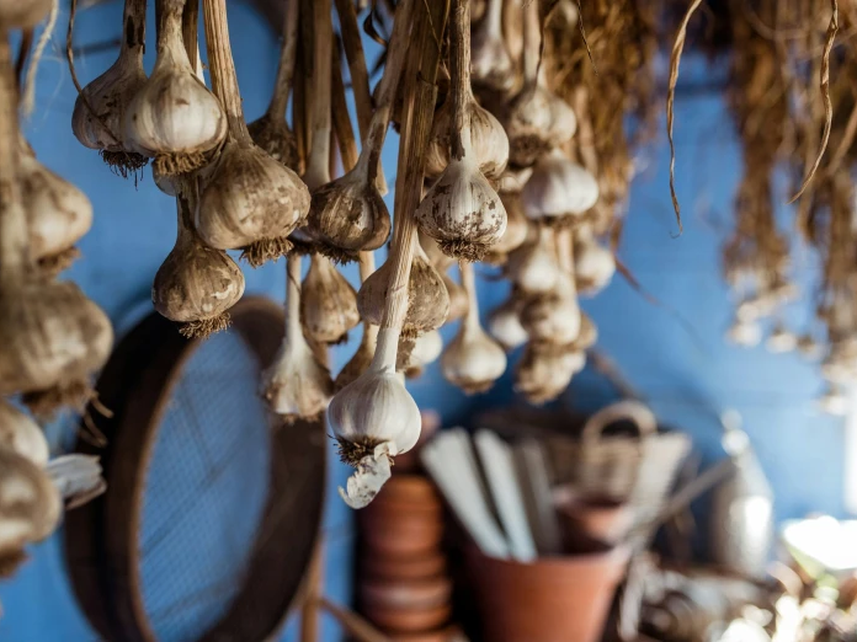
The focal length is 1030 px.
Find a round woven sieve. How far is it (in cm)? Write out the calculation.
Pixel: (196, 488)
Edges: (179, 641), (235, 306)
Apparent size = √((235 − 179)² + (641 − 306)²) = 340 px
Actual size ≈ 37.3 cm
Distance = focal length × actual size ÷ apparent size = 1030 × 37.3 ÷ 340 = 113.0 cm
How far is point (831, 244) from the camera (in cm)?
128.4
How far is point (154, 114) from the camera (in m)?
0.593
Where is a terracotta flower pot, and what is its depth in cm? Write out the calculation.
Pixel: (405, 592)
Edges: (358, 592), (451, 592)
Apparent size = 451 − 358 = 93 px
Actual size ≈ 13.1 cm
Distance = focal length × actual size ÷ apparent size = 1030 × 13.1 ÷ 93 = 145.1 cm
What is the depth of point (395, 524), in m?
1.455
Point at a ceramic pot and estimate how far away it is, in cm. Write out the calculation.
Pixel: (403, 566)
Edges: (360, 566), (445, 565)
Apparent size = √((445 − 360)² + (566 − 565)²) = 85 px
Actual size ≈ 12.2 cm
Distance = focal length × actual size ÷ apparent size = 1030 × 12.2 ÷ 85 = 147.8 cm
